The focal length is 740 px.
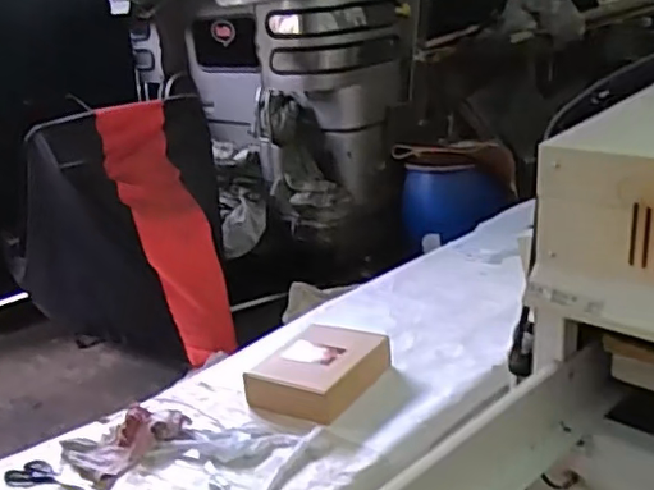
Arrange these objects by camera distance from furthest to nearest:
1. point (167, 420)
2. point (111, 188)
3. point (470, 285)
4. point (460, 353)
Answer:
point (111, 188), point (470, 285), point (460, 353), point (167, 420)

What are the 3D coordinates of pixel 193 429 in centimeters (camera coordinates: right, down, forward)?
(-25.9, 35.8, 142.8)

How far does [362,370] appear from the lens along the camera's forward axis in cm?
153.3

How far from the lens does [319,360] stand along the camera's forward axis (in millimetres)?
1541

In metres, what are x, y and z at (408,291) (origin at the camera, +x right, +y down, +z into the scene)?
(0.229, 0.130, 2.098)

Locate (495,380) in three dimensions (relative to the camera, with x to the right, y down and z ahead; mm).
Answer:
(334, 269, 1491)

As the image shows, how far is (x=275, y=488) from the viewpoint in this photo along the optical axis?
4.129 ft

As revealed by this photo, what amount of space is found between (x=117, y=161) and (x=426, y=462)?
7.148ft

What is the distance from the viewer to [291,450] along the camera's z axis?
1.330 meters

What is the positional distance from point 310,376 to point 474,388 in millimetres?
323

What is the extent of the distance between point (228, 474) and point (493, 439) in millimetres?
487

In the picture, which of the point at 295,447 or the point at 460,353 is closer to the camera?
the point at 295,447

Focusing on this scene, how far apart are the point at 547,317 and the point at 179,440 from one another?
0.706 metres

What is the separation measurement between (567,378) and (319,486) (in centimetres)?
44.4

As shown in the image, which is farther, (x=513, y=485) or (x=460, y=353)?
(x=460, y=353)

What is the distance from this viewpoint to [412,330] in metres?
1.758

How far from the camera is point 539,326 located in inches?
48.20

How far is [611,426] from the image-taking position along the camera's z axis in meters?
1.189

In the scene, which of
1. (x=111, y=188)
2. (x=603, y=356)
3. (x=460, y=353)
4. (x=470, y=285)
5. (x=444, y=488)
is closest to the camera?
(x=444, y=488)

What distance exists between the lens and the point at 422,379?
156.3 cm

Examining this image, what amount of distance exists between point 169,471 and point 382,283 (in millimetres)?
989

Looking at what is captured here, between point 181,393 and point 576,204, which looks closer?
point 576,204

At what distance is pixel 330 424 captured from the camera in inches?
56.35
